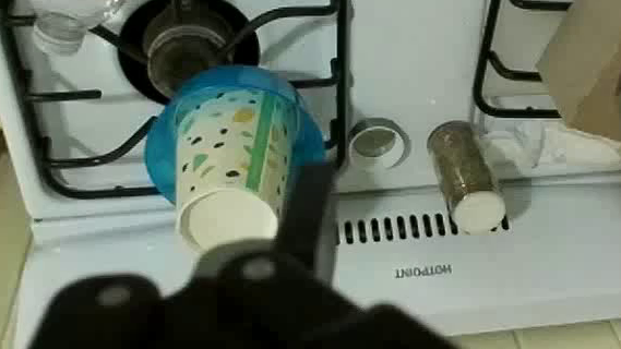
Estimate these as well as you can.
1. Planning a pinch grasp on the spice jar located at x=463, y=169: how wide is it? Round it.
4 centimetres
2. What's the camera depth reading for the spice jar located at x=463, y=169? Round it.
60 centimetres
